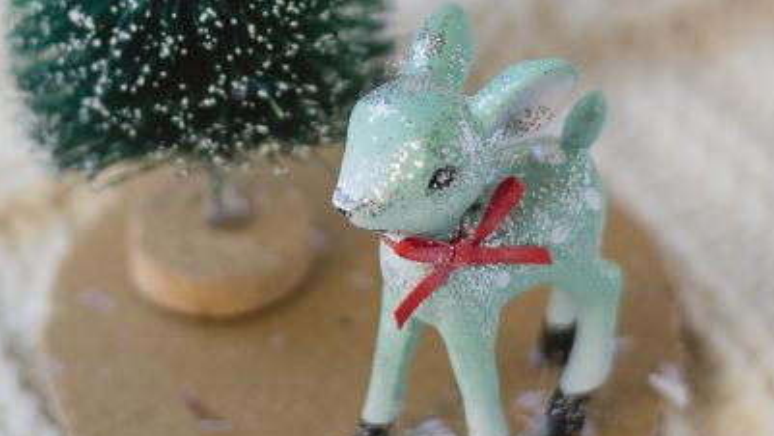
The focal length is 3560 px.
- What is the true length of the red ribbon bow, not its size in pixels? Reply in plain English.
- I'd put the red ribbon bow at 1.9 cm.
- Say how far the kraft paper disc at (307,392) is from the deer figurine at (481,232). Reply in plain English.
- approx 4.0 cm
- Where along the depth axis is the kraft paper disc, counting from the camera? Reply in plain English.
- I'd estimate 42.4 cm.
- How far is the deer figurine from me, looking through this camera? Reply in plain English.
- About 39.7 cm from the camera.
